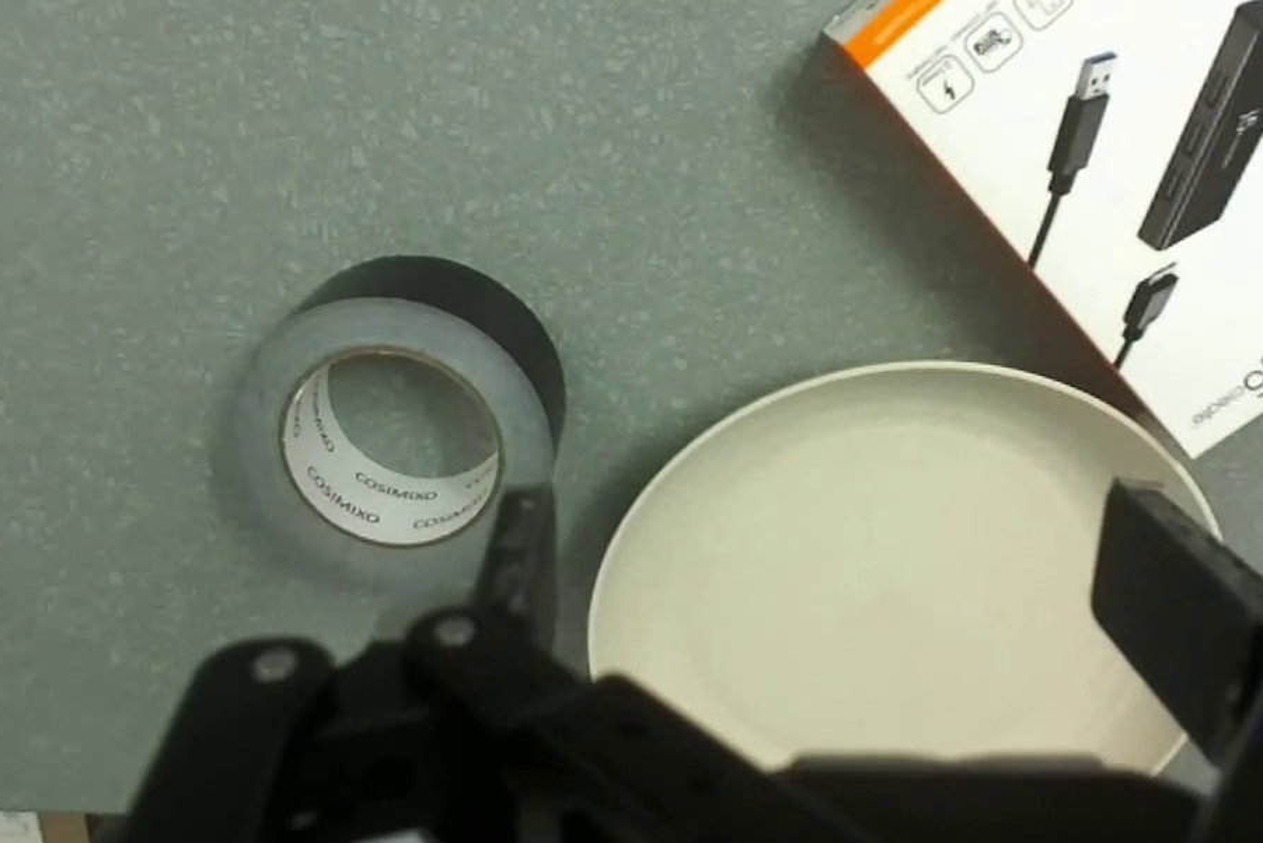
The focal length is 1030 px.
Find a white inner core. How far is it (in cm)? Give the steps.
Pixel: (398, 509)
Edge pixels: (285, 419), (472, 520)
Span in pixels = √((472 - 285)² + (520 - 419)²) = 213 px
Actual span ≈ 7.8 cm
Depth = focal length · actual span / span in pixels = 1030 · 7.8 / 213 = 37.7 cm
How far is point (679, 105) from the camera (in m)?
0.36
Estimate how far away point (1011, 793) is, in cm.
9.3
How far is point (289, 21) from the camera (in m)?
0.36
